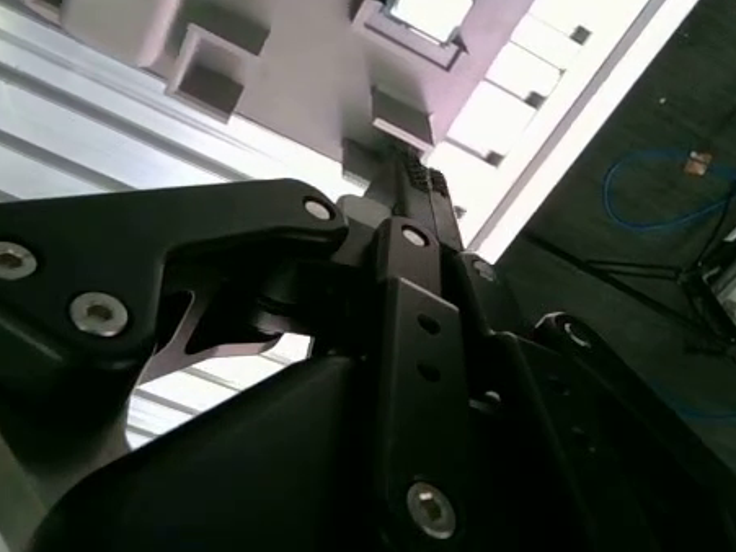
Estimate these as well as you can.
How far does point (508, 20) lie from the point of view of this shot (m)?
roughly 0.315 m
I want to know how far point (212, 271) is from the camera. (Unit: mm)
roughly 101 mm
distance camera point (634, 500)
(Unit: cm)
roughly 8.0 cm
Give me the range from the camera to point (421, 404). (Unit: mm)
roughly 80 mm
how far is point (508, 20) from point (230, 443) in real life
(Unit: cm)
roughly 29.7 cm
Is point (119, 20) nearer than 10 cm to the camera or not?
no
